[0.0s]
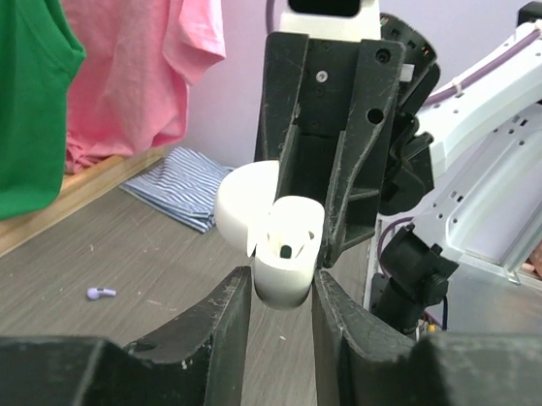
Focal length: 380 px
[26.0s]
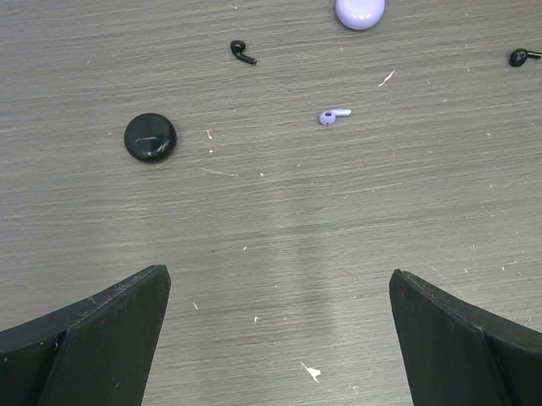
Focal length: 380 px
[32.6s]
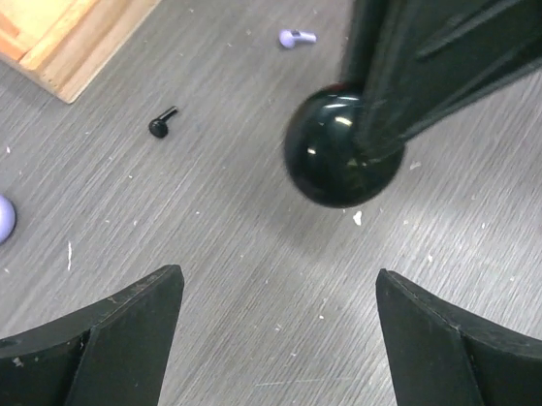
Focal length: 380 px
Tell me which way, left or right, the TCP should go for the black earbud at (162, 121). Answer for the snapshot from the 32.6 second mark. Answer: To grasp the black earbud at (162, 121), the jaws have to slide left.
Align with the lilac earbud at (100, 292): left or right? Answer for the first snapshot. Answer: For alignment with the lilac earbud at (100, 292), the direction of travel is left.
